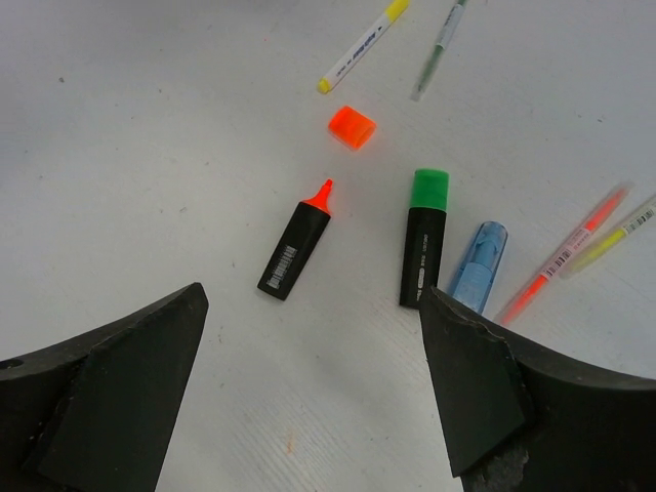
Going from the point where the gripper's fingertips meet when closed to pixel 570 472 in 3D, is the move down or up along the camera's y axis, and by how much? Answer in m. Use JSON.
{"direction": "down", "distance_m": 0.019}

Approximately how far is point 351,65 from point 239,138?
11.8 cm

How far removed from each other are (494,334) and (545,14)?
1.215 ft

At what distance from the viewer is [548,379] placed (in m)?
0.068

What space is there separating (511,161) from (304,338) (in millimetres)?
211

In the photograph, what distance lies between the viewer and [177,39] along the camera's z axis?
0.386m

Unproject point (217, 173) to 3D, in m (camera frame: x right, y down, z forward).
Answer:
(-0.093, -0.066, 0.338)

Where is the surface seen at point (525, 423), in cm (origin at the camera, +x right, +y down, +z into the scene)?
(3.6, 3.1, 7.2)

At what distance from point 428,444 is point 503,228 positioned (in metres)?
0.159

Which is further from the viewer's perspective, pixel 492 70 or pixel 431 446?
pixel 492 70

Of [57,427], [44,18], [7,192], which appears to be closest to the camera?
[57,427]

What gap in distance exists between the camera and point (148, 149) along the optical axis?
1.158ft

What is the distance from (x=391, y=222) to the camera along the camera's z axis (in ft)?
1.014

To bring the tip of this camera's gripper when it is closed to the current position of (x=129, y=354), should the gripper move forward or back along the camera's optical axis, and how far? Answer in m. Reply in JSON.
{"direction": "back", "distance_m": 0.056}

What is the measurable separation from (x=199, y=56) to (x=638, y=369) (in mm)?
434

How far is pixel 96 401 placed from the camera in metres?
0.081

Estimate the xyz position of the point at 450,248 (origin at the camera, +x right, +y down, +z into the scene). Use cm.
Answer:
(9.1, -0.3, 29.9)

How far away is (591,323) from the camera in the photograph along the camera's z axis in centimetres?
27.3

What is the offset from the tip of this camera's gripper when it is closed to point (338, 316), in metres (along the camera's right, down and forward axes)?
(0.014, 0.030, 0.144)

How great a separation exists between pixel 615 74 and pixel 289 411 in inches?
14.53

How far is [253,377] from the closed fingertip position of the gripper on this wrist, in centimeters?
16.3

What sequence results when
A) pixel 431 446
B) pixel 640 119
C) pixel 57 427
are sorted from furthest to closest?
pixel 640 119, pixel 431 446, pixel 57 427

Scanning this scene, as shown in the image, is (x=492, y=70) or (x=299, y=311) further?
(x=492, y=70)

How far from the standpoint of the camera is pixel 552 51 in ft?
1.106

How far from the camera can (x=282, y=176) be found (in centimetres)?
33.0

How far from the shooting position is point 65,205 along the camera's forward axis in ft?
1.134

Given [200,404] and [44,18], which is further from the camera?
[44,18]
